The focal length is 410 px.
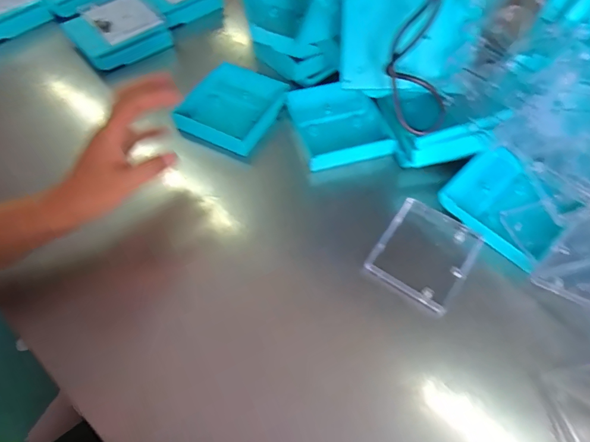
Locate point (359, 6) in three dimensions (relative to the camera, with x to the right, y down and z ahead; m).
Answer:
(0.065, -0.215, 0.409)

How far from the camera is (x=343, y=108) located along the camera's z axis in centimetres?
52.3

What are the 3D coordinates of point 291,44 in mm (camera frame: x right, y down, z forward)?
(-5, -218, 505)

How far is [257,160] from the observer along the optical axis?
490 mm

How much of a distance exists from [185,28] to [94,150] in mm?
375

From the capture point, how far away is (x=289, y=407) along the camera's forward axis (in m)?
0.452

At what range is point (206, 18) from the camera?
63.6 cm

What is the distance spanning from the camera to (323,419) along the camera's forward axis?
0.452 metres

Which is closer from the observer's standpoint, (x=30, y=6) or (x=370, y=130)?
(x=370, y=130)

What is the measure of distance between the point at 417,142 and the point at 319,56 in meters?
0.186

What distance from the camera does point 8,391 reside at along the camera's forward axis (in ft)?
1.312

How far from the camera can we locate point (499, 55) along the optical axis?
1.387 feet

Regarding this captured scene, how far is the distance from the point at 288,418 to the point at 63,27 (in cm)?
60.8

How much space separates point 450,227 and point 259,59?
35.8 centimetres

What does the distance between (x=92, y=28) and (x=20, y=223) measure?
35.1cm

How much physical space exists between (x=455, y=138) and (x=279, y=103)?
21.8cm

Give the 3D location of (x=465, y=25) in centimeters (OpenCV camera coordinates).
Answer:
(18.0, -20.6, 43.1)

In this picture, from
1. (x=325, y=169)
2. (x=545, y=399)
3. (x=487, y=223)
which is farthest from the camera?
(x=325, y=169)

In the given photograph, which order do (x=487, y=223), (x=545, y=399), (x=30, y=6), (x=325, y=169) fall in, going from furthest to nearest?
(x=30, y=6) > (x=325, y=169) > (x=487, y=223) > (x=545, y=399)

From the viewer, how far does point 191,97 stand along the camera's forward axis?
1.655 ft

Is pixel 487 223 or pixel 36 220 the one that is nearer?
pixel 36 220

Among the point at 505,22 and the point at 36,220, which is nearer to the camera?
the point at 36,220

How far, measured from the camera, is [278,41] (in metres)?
0.504
